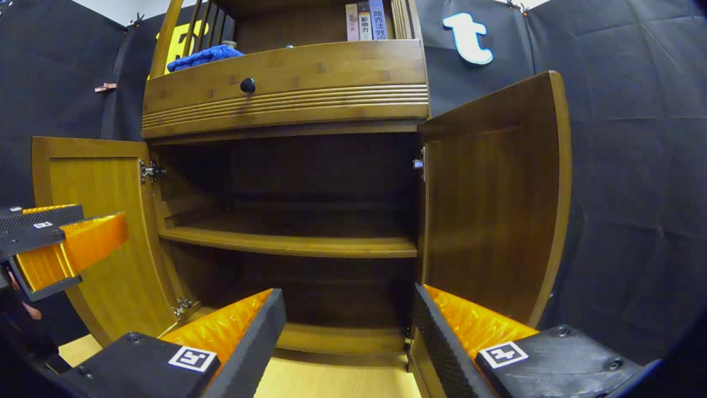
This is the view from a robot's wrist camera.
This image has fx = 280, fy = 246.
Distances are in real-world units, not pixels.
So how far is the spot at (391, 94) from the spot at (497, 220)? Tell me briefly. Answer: 23.7 centimetres or so.
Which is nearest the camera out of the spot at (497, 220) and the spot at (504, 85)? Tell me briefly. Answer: The spot at (497, 220).
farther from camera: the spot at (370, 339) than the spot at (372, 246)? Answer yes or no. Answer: yes
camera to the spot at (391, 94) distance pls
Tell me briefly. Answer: Looks like 32.1 centimetres.
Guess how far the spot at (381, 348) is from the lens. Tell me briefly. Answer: Around 47.8 centimetres.
